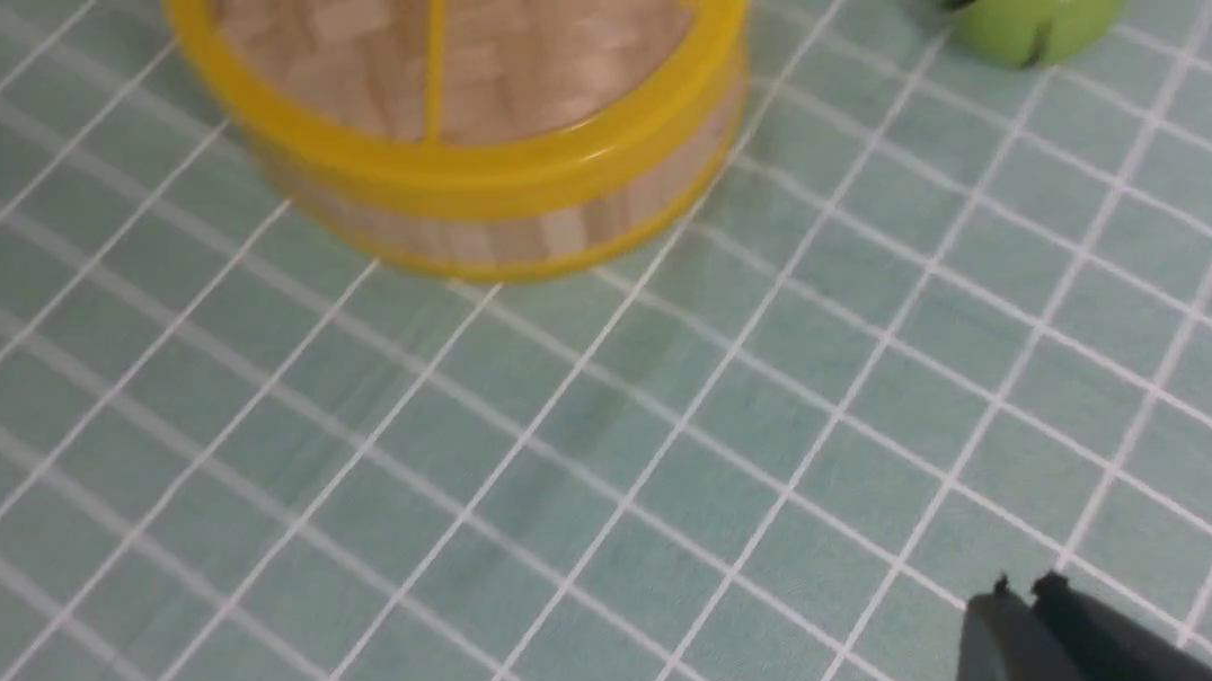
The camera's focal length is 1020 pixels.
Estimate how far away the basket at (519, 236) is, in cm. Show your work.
Real span ≈ 19.1 cm
Edges: (249, 142), (733, 142)
Span in pixels = 733 − 249 = 484 px
Depth = focal length × real span ÷ span in pixels = 1020 × 19.1 ÷ 484 = 40.3 cm
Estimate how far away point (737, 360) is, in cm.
41.1
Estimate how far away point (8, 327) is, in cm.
42.5
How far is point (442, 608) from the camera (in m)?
0.383
